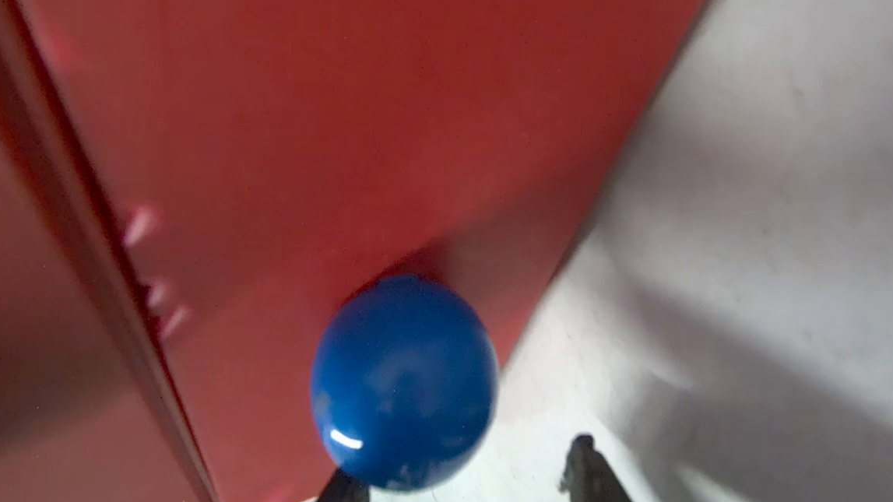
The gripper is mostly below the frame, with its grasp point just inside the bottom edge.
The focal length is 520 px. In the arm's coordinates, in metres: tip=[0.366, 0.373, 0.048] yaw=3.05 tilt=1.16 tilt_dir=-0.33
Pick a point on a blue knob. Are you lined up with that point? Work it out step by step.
Blue knob: pixel (402, 384)
Where the gripper would land if lowered vertically: (568, 446)
Gap right in the image ≈ 0.008 m (as if seen from straight overhead; perspective puts the point's pixel left of the landing spot)
Gap up in the image ≈ 0.027 m
Image right, in the arm's axes = (cos(yaw), sin(yaw)) = (cos(3.05), sin(3.05)) = (-0.996, 0.091)
Image up, in the arm's axes = (-sin(yaw), cos(yaw)) = (-0.091, -0.996)
Move = gap right × image right + gap up × image up = 0.008 × (-0.996, 0.091) + 0.027 × (-0.091, -0.996) = (-0.010, -0.026) m
Goal = tip + move = (0.366, 0.373) + (-0.010, -0.026) = (0.356, 0.347) m
Length of the move = √((-0.010)² + (-0.026)²) = 0.028 m
Lined up (within 0.02 m)? 0.028 ≥ 0.02, so no
